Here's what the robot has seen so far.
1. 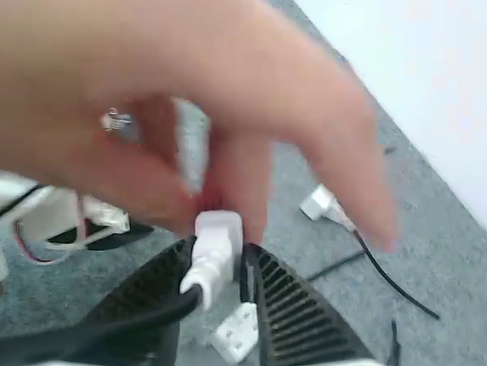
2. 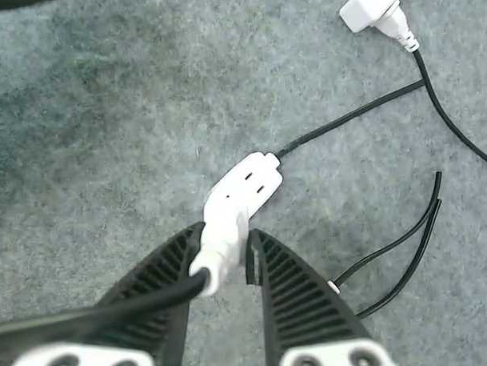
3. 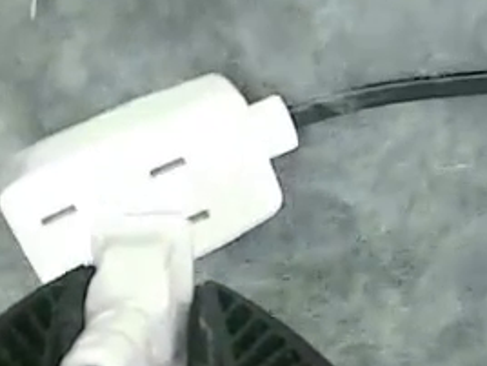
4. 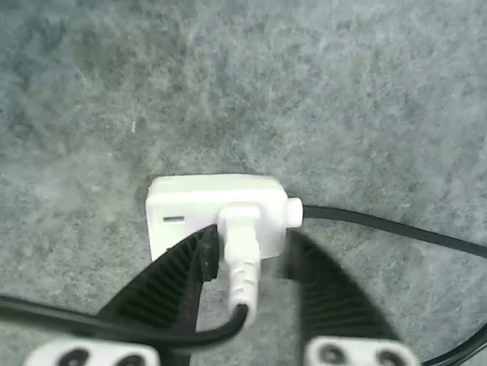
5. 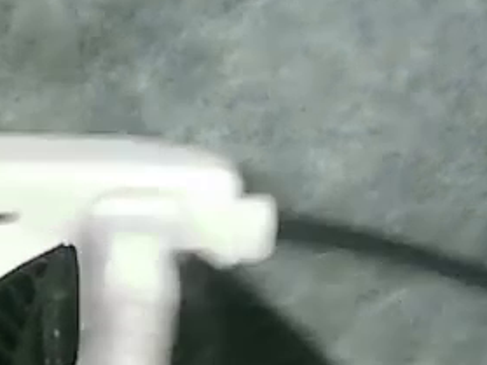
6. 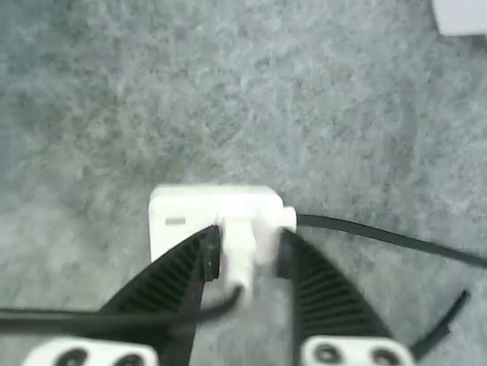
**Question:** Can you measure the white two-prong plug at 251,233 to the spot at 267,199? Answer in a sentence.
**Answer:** The Euclidean distance from the white two-prong plug at 251,233 to the spot at 267,199 measures 2.1 centimetres.

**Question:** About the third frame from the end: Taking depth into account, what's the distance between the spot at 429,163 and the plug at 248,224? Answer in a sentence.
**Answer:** The actual distance between the spot at 429,163 and the plug at 248,224 is close to 7.5 centimetres.

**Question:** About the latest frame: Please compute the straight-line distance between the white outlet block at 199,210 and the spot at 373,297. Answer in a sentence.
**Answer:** Measured in 3D, the distance from the white outlet block at 199,210 to the spot at 373,297 is 10.4 centimetres.

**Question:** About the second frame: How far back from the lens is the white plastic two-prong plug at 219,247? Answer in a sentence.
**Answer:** The distance between the camera and the white plastic two-prong plug at 219,247 comes out to 11.0 centimetres.

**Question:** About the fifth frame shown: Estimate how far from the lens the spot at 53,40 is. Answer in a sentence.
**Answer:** The scene depth at the spot at 53,40 is 12.9 centimetres.

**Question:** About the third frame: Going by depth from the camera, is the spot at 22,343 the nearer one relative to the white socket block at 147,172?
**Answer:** Yes

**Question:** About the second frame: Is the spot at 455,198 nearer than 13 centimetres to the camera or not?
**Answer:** No

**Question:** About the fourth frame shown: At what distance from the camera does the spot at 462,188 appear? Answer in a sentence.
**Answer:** The picture puts the spot at 462,188 at a depth of 13.8 centimetres.

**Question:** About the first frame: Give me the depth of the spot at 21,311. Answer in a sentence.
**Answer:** From where the picture was taken, the spot at 21,311 is about 28.6 centimetres away.

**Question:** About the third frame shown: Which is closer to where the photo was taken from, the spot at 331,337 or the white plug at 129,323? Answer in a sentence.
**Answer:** Of the spot at 331,337 and the white plug at 129,323, nearest the camera position is the white plug at 129,323.

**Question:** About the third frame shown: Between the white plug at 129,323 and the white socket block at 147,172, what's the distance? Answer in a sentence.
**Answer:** Between the white plug at 129,323 and the white socket block at 147,172, the distance is 4.4 centimetres.

